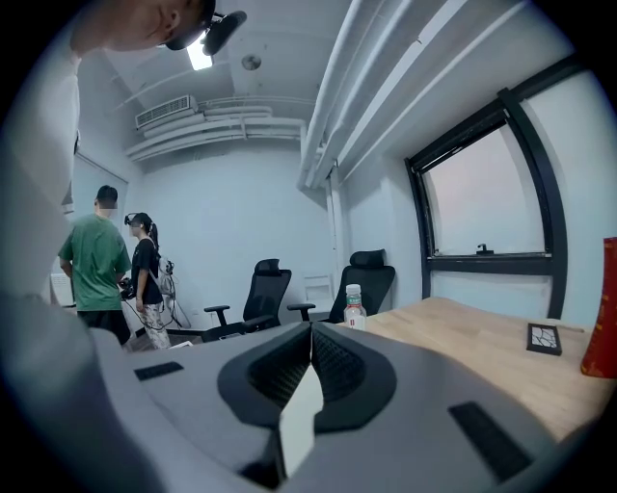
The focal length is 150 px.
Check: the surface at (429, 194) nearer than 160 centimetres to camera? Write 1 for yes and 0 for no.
1
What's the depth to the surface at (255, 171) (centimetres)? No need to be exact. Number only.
184
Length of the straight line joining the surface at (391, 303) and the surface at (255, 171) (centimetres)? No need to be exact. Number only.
223
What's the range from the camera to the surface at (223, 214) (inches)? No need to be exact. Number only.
68
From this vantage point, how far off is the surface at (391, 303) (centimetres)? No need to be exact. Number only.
101
